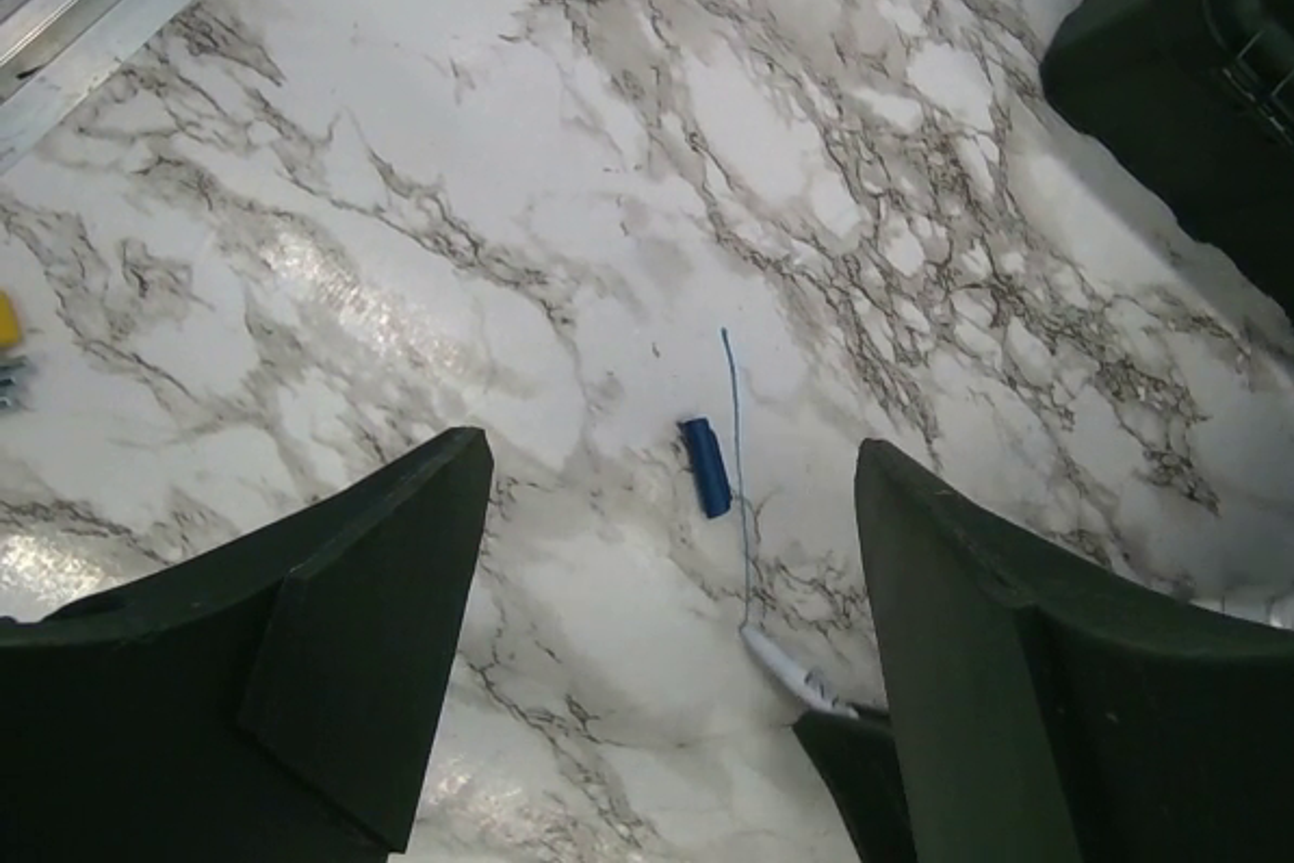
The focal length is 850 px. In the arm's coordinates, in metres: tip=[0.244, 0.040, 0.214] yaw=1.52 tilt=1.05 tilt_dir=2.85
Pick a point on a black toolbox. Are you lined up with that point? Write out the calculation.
Black toolbox: pixel (1221, 55)
Where the gripper would land if lowered vertically: (483, 460)
Offset right in the image ~ 0.285 m
Offset up in the image ~ 0.171 m
Image right, in the arm's axes = (cos(yaw), sin(yaw)) = (cos(1.52), sin(1.52)) = (0.051, 0.999)
Image up, in the arm's axes = (-sin(yaw), cos(yaw)) = (-0.999, 0.051)
Move = offset right * image right + offset up * image up = 0.285 * (0.051, 0.999) + 0.171 * (-0.999, 0.051) = (-0.156, 0.293) m
Target = tip + move = (0.244, 0.040) + (-0.156, 0.293) = (0.088, 0.333) m
Length of the move = sqrt((-0.156)**2 + 0.293**2) = 0.332 m
Lined up (within 0.02 m)? 0.332 >= 0.02, so no
